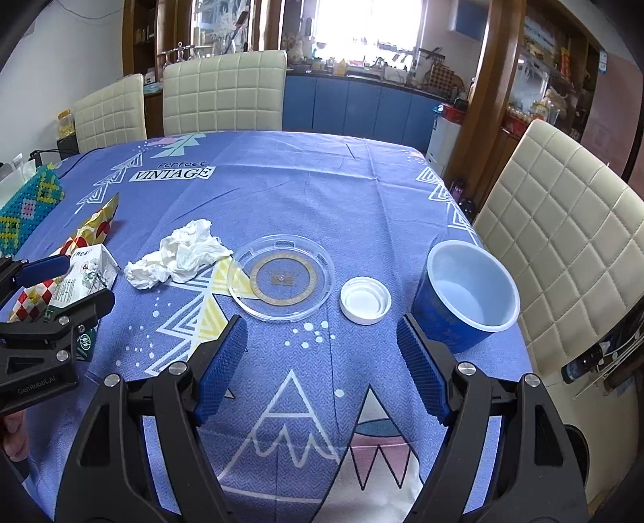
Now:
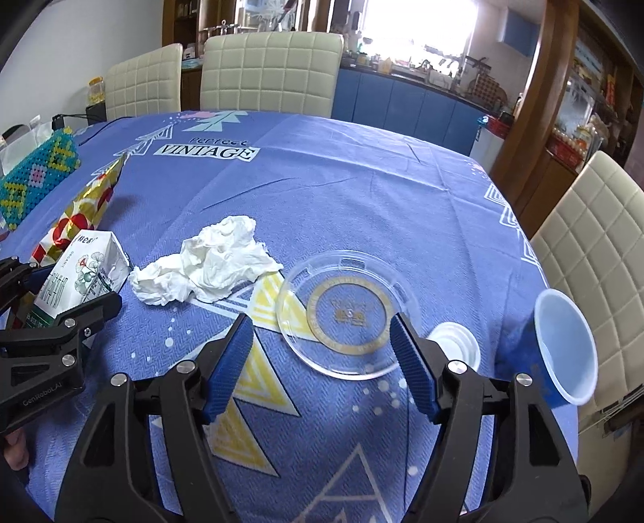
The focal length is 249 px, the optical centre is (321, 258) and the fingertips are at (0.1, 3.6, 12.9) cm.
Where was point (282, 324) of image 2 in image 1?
[233, 290]
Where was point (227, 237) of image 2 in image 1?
[191, 235]
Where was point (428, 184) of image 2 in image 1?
[358, 176]
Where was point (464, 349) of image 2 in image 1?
[379, 297]
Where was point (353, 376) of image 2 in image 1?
[285, 320]
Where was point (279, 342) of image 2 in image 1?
[231, 302]
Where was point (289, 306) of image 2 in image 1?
[238, 278]
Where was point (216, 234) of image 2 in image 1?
[183, 234]
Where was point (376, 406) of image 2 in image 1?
[303, 341]
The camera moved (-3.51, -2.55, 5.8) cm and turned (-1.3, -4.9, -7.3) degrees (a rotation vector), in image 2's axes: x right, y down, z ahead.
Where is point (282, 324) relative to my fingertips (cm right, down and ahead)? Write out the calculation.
In image 1: (233, 290)
Lens distortion: small
Corrected for the turn = (233, 290) rotated by (1.3, 4.9, 7.3) degrees = (254, 274)
Disparity in y = 274 − 324 = -50 px
Pixels from centre = 274 − 258 = 16 px
Depth = (focal length × move down − pixels from centre × move ahead) / disparity = (249 × (-2.55) − 16 × 5.8) / (-50) = (-634.95 − 92.8) / (-50) = -727.75 / (-50) = 14.6 cm
Right of the camera = (x − centre x) × depth / focal length = (282 − 321) × 14.6 / 249 = -2.3 cm
Down from the camera = (y − centre y) × depth / focal length = (324 − 258) × 14.6 / 249 = 3.9 cm
Offset = (right, down, depth) − fingertips = (-2.3, 3.9, 14.6) − (0.1, 3.6, 12.9) = (-2.4, 0.3, 1.7) cm
Between the fingers? no
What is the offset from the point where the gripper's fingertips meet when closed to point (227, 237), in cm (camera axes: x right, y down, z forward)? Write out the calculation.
In image 1: (191, 235)
Lens distortion: too large to triangulate
Depth by eye ≈ 15.3 cm
Right of the camera ≈ -6.1 cm
Down from the camera ≈ -1.4 cm
Offset = (right, down, depth) − fingertips = (-6.1, -1.4, 15.3) − (0.1, 3.6, 12.9) = (-6.2, -5.0, 2.4) cm
Between the fingers? no
